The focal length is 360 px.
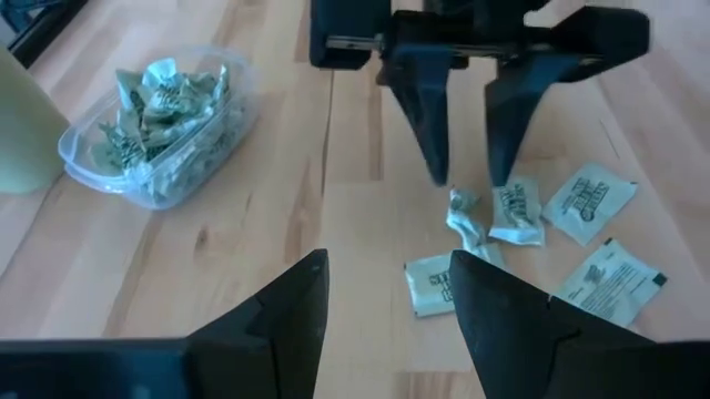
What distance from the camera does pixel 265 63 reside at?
0.36m

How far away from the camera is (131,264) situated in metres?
0.24

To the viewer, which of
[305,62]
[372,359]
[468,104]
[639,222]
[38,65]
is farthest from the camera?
[38,65]

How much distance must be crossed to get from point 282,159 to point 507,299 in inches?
9.28

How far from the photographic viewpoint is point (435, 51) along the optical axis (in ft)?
0.60

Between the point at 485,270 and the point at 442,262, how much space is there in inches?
5.17

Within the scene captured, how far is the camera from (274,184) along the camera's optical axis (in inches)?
10.63

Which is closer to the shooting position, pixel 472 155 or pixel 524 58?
pixel 524 58

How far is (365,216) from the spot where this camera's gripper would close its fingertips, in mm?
136

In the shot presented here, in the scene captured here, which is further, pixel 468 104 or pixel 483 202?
pixel 468 104

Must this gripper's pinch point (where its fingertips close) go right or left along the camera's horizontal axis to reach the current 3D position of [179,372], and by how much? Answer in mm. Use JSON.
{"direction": "left", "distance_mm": 28}

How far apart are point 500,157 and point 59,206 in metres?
0.33

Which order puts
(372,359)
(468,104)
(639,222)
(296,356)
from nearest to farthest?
(296,356), (372,359), (639,222), (468,104)

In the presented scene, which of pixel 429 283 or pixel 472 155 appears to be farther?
pixel 472 155

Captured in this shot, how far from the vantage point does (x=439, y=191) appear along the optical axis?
25.0cm

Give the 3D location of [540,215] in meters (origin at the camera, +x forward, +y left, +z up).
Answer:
(0.228, -0.117, -0.008)

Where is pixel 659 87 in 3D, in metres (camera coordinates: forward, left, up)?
(0.282, -0.239, 0.092)

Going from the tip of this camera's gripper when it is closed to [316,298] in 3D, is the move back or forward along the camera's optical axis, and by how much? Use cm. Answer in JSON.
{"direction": "back", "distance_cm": 2.5}

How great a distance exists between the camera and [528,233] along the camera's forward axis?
0.711ft

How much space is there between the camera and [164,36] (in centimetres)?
41.5

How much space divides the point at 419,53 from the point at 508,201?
112 mm

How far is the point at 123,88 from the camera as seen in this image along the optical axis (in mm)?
263

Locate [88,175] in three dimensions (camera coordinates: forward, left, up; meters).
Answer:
(0.231, 0.175, 0.018)

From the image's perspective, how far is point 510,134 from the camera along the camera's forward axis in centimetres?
20.2

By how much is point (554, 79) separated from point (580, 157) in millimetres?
86

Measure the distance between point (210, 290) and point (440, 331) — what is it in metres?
0.14

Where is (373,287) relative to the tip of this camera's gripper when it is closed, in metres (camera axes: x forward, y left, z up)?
(0.106, 0.001, -0.032)
